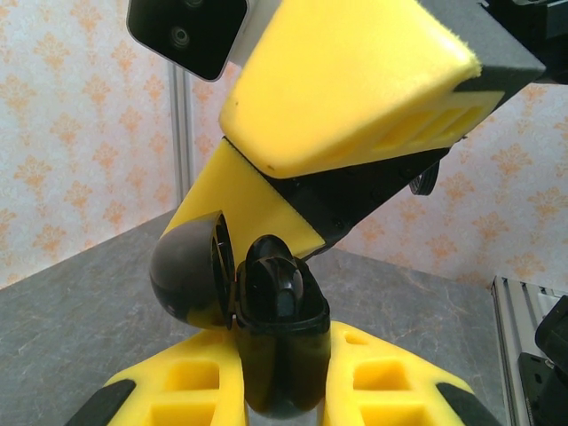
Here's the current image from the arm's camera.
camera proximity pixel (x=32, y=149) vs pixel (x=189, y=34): pixel (x=189, y=34)
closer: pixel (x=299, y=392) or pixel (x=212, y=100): pixel (x=299, y=392)
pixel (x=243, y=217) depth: 0.12 m
